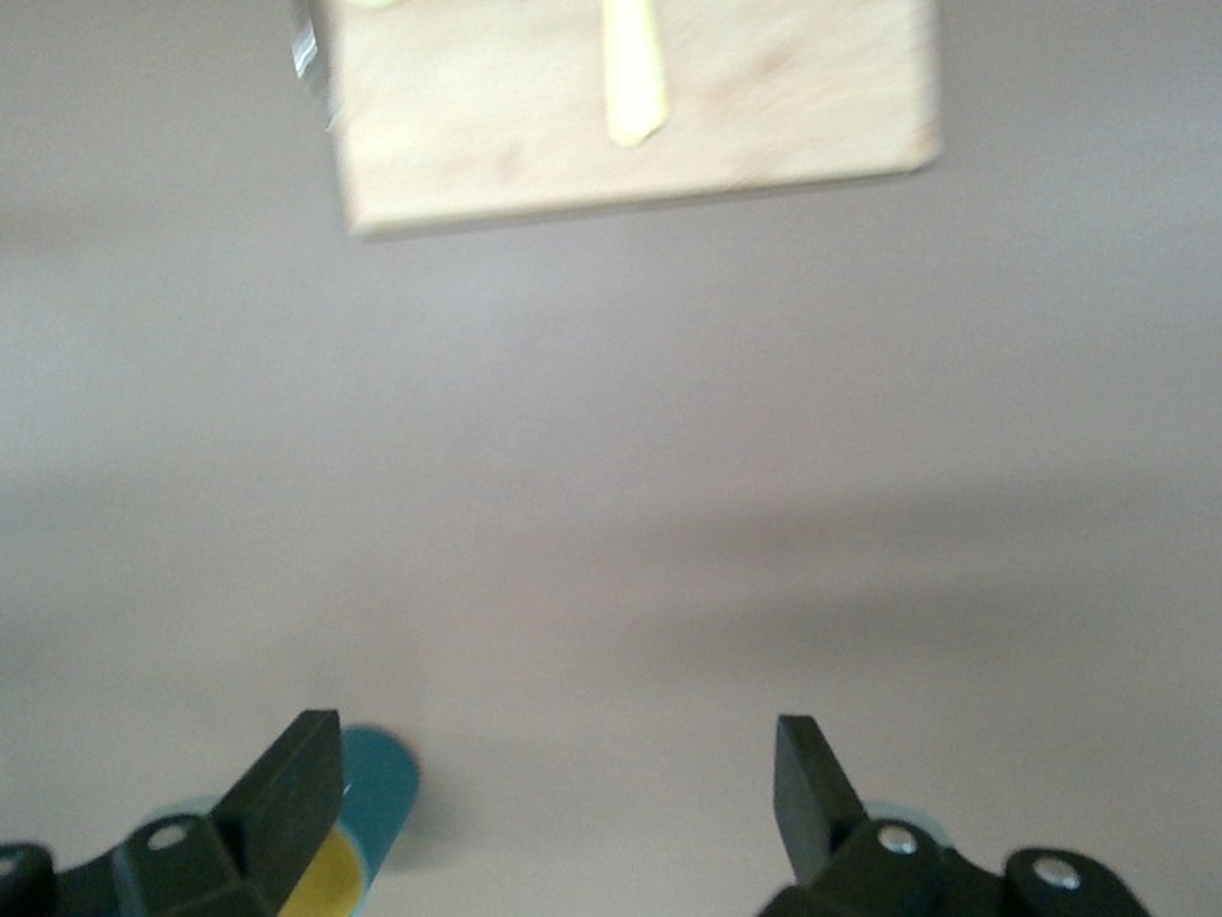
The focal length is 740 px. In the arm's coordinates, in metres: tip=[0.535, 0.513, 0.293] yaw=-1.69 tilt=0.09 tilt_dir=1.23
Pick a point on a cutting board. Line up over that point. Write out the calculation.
Cutting board: pixel (468, 100)
Where the gripper would land: (637, 511)
Error right in the image ≈ -0.097 m
Error up in the image ≈ 0.246 m
Image right, in the arm's axes = (cos(yaw), sin(yaw)) = (cos(-1.69), sin(-1.69)) = (-0.119, -0.993)
Image up, in the arm's axes = (-sin(yaw), cos(yaw)) = (0.993, -0.119)
Move = error right × image right + error up × image up = -0.097 × (-0.119, -0.993) + 0.246 × (0.993, -0.119) = (0.256, 0.067) m
New position = tip + move = (0.535, 0.513) + (0.256, 0.067) = (0.791, 0.580) m
Distance to move = √(0.256² + 0.067²) = 0.265 m
Lined up already (within 0.02 m)? 0.265 ≥ 0.02, so no
